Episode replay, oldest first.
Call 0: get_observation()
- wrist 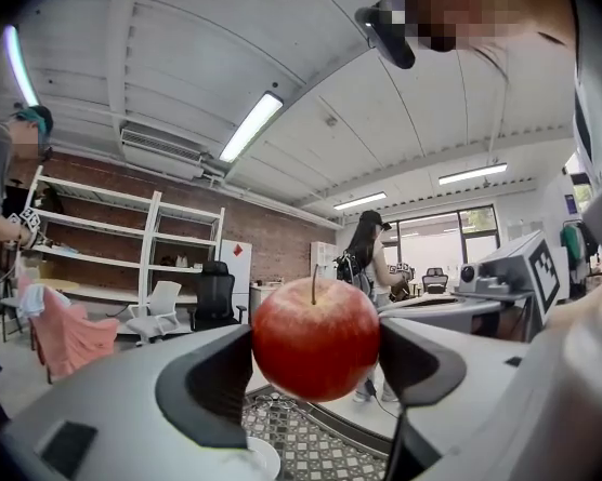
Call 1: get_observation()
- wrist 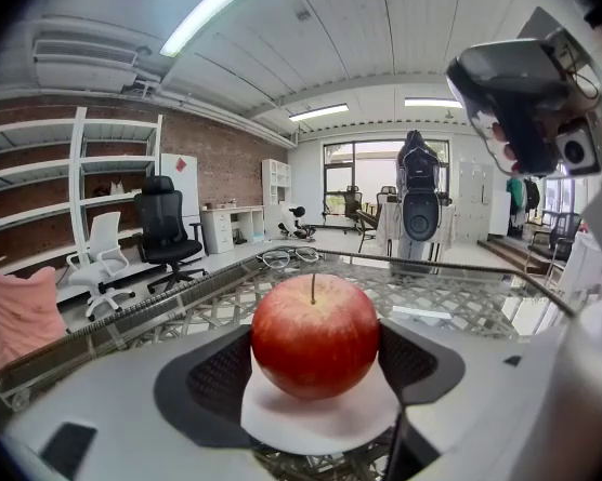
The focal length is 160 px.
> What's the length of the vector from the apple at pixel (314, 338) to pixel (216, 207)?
3.04 m
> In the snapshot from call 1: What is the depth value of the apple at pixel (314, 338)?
0.09 m
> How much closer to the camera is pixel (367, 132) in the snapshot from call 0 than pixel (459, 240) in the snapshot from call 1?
1.08 m
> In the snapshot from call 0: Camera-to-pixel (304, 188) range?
3.11 m
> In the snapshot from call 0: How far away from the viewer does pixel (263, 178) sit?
2.76 m
